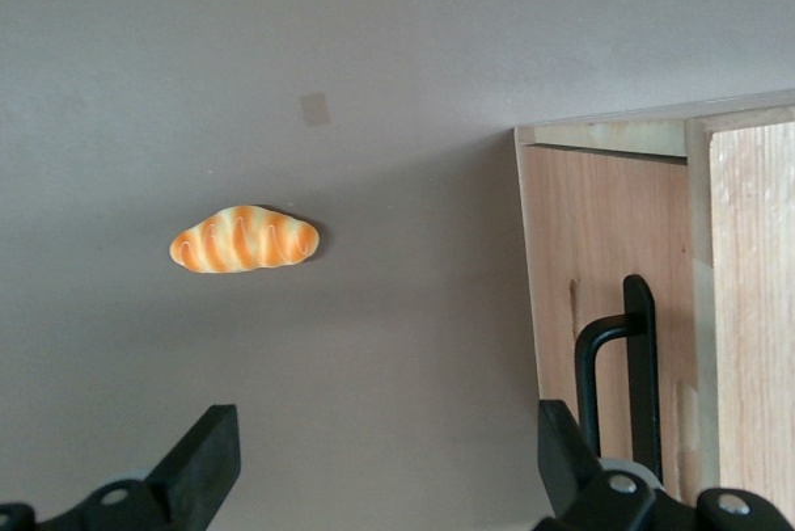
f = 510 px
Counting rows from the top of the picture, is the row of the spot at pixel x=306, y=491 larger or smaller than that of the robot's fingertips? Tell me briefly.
The row number is larger for the spot at pixel x=306, y=491.
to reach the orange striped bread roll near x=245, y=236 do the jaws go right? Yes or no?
No.
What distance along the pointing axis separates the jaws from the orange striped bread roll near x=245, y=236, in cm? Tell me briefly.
30.2 centimetres ahead.
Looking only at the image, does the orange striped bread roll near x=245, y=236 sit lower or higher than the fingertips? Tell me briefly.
In the image, the orange striped bread roll near x=245, y=236 appears higher than the fingertips.
